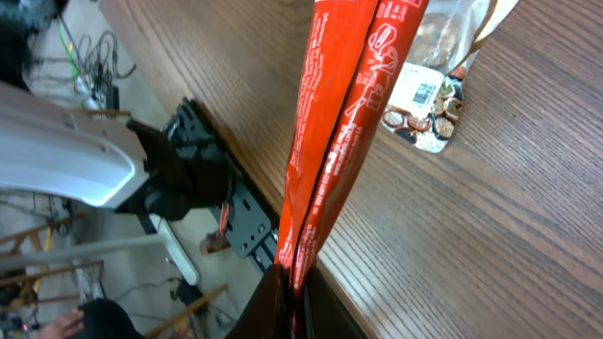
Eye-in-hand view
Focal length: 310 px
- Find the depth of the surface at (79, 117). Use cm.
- 25.5 cm from the camera.
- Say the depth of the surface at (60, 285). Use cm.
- Somewhere near 186.2 cm.
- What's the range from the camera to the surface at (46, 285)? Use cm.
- Its depth is about 189.7 cm.
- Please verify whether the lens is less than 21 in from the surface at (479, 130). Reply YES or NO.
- YES
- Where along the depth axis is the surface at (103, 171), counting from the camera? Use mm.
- About 262 mm from the camera.
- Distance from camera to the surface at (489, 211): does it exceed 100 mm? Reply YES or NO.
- YES
